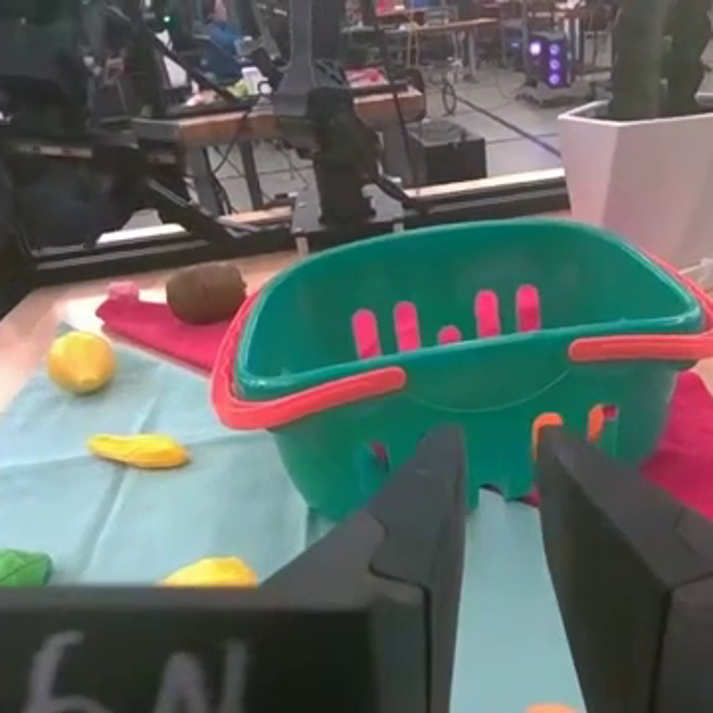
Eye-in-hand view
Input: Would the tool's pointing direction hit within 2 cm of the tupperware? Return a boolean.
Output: false
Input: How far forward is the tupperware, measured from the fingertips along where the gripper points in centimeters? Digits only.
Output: 14.8
